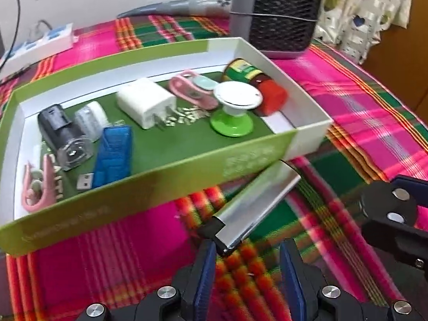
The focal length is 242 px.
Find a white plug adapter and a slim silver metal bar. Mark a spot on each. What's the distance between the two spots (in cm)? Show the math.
White plug adapter: pixel (147, 103), depth ≈ 15.9 cm
Slim silver metal bar: pixel (253, 205), depth ≈ 14.0 cm
Gap across the image ≈ 10.5 cm
Depth gap = 15.9 − 14.0 = 1.9 cm
Total distance = √(gap across the image² + depth gap²) = √(10.5² + 1.9²) = 10.7 cm
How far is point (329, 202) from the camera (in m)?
0.165
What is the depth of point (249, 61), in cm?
22.4
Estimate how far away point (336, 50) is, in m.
0.378
